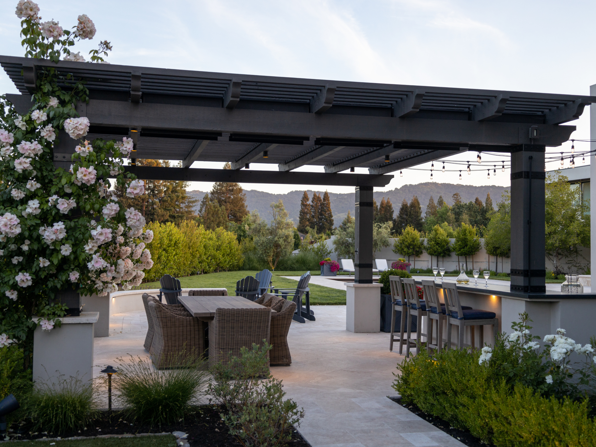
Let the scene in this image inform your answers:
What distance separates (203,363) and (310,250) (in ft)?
80.5

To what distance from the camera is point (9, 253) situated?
4.38 meters

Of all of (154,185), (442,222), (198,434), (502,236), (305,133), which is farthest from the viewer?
(442,222)

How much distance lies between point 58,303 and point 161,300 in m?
7.35

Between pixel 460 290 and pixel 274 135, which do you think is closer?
pixel 274 135

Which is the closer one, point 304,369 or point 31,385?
point 31,385

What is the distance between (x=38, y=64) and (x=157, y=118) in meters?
1.07

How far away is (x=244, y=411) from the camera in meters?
3.38

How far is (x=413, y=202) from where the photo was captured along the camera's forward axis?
2570 inches

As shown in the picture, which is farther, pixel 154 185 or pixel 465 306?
pixel 154 185

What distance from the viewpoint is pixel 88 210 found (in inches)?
175

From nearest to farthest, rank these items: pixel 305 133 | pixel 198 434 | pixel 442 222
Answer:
pixel 198 434 → pixel 305 133 → pixel 442 222

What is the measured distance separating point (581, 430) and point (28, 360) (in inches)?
166

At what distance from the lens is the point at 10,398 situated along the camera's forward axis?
368 centimetres

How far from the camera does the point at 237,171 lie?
850 cm

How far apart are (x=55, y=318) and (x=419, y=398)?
3117 millimetres

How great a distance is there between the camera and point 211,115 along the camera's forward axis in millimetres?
5126

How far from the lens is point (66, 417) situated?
3813mm

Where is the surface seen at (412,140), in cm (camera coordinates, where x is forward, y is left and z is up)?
(561, -123, 89)

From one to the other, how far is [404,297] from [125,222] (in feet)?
13.5

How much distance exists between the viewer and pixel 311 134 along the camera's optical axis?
537 centimetres

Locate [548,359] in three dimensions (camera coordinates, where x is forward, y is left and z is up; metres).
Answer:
(5.40, -2.58, -1.40)

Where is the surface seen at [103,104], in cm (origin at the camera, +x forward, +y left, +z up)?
(490, 181, 111)
